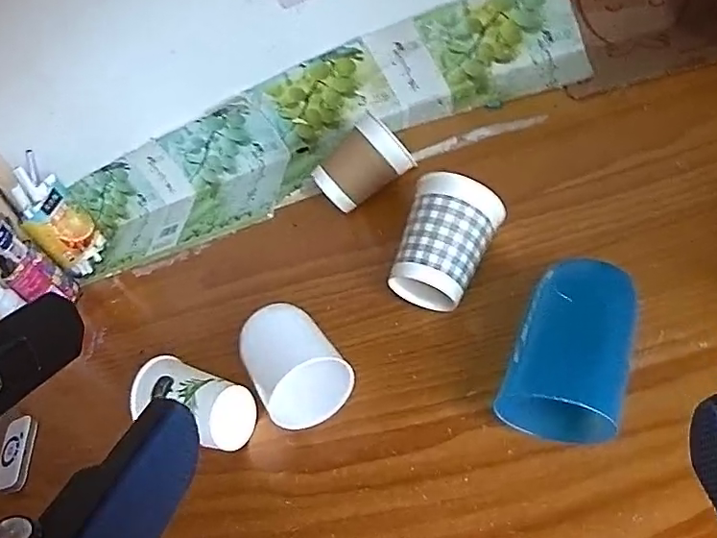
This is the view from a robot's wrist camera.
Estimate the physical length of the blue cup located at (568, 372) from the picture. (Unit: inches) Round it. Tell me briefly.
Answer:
4in or so.
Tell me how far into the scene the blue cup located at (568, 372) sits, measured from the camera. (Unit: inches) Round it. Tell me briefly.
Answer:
Maybe 12in.
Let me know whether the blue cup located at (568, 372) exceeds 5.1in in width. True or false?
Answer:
false
